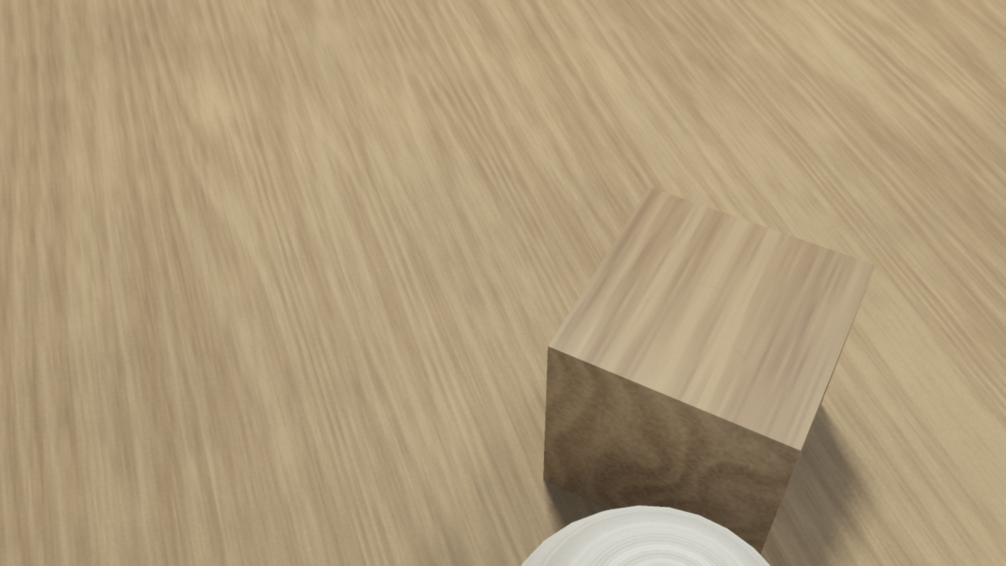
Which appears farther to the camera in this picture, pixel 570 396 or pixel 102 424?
pixel 102 424

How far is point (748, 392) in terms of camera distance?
0.623 feet

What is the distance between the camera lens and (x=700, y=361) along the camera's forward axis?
19.5cm

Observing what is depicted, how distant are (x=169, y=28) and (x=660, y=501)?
0.242m

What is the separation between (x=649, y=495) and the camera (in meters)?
0.217

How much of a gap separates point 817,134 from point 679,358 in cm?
14.6

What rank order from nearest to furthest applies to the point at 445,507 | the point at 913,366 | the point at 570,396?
1. the point at 570,396
2. the point at 445,507
3. the point at 913,366

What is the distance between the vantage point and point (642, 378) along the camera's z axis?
0.192 meters

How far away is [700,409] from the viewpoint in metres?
0.188

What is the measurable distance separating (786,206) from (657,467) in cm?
11.4

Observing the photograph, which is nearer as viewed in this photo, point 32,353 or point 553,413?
point 553,413

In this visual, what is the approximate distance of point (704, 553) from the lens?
0.165 m

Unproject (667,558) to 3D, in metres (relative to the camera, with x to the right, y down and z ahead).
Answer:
(0.026, 0.044, 0.162)

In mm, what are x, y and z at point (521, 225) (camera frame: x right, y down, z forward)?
(5, -16, 289)

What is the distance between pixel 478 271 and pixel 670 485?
0.090 meters

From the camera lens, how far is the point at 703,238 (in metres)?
0.216

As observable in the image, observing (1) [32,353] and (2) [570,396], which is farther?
(1) [32,353]

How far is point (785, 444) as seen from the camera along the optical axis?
0.183 metres

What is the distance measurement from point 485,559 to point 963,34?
0.247 metres

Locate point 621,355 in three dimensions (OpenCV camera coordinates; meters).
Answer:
(0.023, 0.014, 0.196)

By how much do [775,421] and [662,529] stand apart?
33mm

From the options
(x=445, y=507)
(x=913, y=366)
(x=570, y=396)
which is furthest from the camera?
(x=913, y=366)

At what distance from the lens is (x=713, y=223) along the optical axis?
219 millimetres
